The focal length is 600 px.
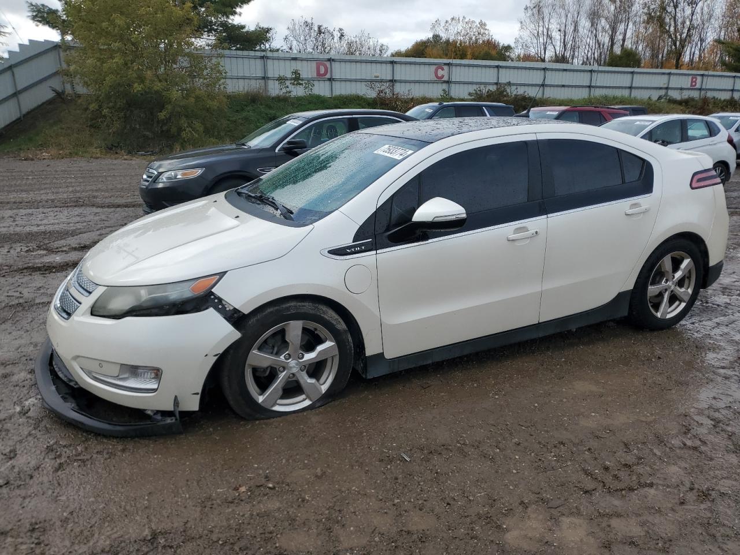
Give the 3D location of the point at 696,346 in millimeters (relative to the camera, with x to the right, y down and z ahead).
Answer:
(2590, 547, 4727)

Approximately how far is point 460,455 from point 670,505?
1.04 m

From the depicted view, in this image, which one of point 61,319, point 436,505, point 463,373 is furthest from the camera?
point 463,373

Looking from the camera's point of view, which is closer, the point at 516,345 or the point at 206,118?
the point at 516,345

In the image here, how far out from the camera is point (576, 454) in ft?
10.8

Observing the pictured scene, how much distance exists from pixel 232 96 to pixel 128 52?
21.2 feet

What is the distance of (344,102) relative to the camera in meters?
28.6

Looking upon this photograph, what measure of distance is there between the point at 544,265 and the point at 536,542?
6.64ft

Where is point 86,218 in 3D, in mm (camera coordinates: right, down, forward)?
(-4571, -955, 9617)

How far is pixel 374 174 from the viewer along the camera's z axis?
393 cm

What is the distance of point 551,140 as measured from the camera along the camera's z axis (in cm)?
431

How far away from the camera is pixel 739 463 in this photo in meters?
3.22

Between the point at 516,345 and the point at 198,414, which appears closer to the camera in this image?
the point at 198,414

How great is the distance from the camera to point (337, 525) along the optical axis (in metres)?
2.76

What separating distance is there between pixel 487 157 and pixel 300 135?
5.52 meters

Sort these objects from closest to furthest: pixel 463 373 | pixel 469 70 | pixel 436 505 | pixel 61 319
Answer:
pixel 436 505 < pixel 61 319 < pixel 463 373 < pixel 469 70

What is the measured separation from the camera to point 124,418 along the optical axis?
3.51 metres

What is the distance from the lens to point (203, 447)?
3.35 meters

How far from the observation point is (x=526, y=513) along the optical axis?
284cm

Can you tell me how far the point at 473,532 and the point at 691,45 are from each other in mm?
68977

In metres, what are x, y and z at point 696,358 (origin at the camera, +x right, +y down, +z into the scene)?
(2.47, 0.61, 4.51)

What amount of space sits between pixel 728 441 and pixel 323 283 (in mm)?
2502

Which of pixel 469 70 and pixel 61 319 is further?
pixel 469 70
